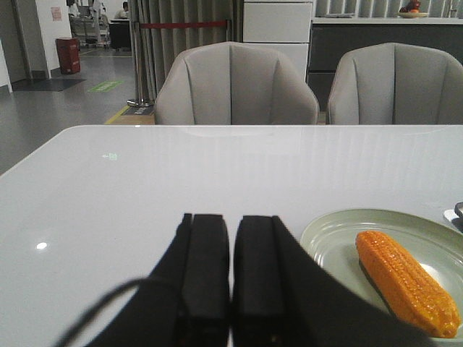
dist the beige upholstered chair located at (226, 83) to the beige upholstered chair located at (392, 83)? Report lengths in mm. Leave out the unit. 535
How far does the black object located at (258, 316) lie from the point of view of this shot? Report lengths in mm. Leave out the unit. 75
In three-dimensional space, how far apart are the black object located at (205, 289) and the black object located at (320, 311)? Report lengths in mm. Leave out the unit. 26
